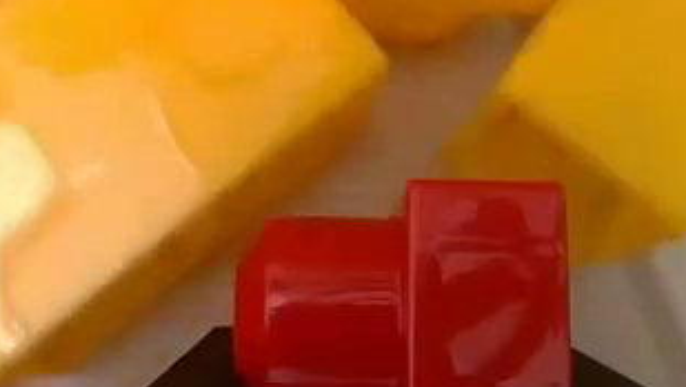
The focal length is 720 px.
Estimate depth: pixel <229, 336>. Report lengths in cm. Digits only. 10.0
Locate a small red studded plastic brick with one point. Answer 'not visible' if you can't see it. <445, 374>
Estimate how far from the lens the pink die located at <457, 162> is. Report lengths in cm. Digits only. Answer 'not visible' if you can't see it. not visible
